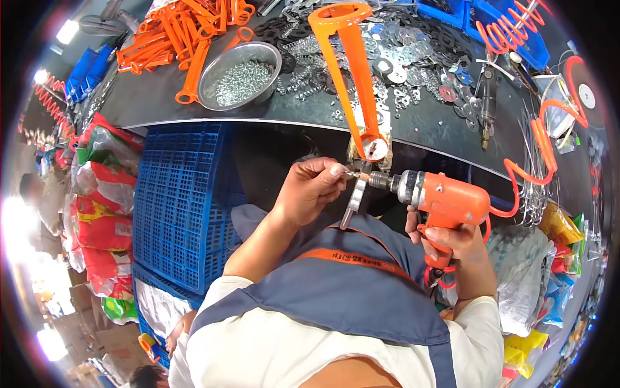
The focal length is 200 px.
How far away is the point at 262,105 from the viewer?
370 millimetres

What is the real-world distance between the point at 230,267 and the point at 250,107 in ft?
1.054

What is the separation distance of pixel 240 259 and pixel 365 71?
348mm

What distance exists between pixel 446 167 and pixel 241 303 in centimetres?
82.2

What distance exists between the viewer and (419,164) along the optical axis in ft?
2.764

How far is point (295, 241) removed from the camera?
0.433 meters

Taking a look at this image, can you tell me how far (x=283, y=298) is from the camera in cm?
23.2

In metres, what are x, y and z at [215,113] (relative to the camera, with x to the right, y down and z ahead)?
(-0.218, -0.198, 0.379)

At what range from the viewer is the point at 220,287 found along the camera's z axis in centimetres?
26.7

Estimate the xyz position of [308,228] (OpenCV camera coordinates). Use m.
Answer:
(-0.009, 0.063, 0.461)

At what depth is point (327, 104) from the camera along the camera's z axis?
1.218ft

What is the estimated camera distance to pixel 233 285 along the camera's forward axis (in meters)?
0.268

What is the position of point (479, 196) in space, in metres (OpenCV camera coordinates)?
(0.165, -0.005, 0.145)

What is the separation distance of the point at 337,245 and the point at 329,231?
62 millimetres

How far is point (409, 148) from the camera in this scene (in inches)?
33.57

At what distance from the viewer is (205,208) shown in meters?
0.576

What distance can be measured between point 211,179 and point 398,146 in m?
0.813

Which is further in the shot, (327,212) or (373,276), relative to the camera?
(327,212)

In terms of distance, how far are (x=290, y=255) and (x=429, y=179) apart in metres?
0.334
